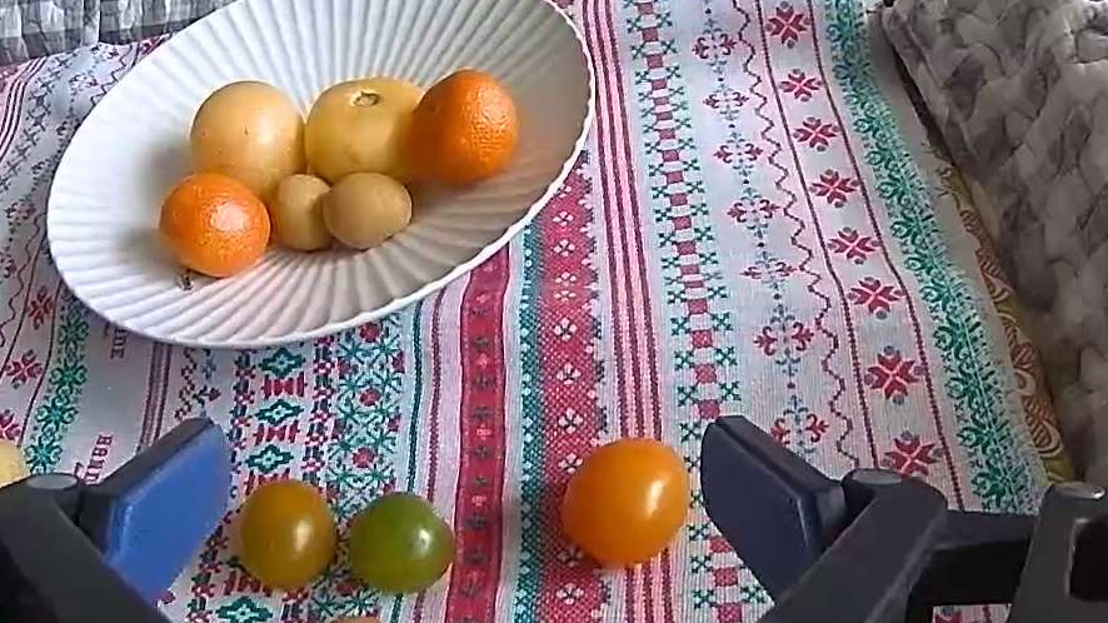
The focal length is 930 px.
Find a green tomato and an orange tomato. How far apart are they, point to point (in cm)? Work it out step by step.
Green tomato: pixel (400, 543), depth ≈ 23.5 cm
Orange tomato: pixel (625, 502), depth ≈ 22.6 cm
Offset in the image plane ≈ 5.9 cm
Depth offset = 23.5 − 22.6 = 0.9 cm
Distance = √(offset in the image plane² + depth offset²) = √(5.9² + 0.9²) = 6.0 cm
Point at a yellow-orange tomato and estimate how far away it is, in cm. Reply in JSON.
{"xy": [288, 533], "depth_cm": 24.3}
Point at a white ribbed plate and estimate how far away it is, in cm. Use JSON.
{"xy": [535, 68], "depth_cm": 34.8}
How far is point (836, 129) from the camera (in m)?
0.332
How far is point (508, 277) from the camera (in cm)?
31.8
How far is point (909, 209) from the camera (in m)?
0.296
